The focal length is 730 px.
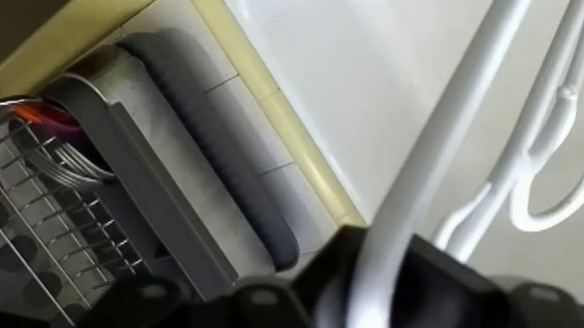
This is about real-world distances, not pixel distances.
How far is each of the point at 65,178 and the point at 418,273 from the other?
23.86 inches

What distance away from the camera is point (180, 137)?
755 millimetres

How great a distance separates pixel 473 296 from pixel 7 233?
37.59 inches

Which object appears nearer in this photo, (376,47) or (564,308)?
(564,308)

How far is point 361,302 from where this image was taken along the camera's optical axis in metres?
0.126

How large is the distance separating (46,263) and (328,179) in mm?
463

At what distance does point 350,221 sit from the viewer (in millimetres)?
800

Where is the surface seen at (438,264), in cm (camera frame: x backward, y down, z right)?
(-14.2, 1.9, 2.8)

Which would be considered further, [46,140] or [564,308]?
[46,140]

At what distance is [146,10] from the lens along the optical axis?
0.780 metres

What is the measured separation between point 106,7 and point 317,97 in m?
0.256

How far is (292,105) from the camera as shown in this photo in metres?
0.776

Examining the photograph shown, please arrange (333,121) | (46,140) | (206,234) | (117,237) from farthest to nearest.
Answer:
(117,237) > (333,121) > (206,234) > (46,140)

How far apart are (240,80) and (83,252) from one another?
41.7 centimetres

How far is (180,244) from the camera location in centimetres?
72.0

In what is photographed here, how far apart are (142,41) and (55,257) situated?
0.407 metres

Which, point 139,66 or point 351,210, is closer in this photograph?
point 139,66

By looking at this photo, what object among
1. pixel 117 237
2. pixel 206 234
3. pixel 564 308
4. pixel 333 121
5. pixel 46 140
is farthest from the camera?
pixel 117 237

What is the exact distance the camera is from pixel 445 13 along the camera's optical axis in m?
0.806

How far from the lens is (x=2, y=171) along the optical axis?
97.8 cm

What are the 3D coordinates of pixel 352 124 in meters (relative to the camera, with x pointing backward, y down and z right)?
(-0.808, -0.043, 0.065)

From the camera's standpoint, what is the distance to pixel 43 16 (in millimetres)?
1955

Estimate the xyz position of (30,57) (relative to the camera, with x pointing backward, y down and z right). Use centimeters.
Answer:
(-92.1, -13.8, -33.7)
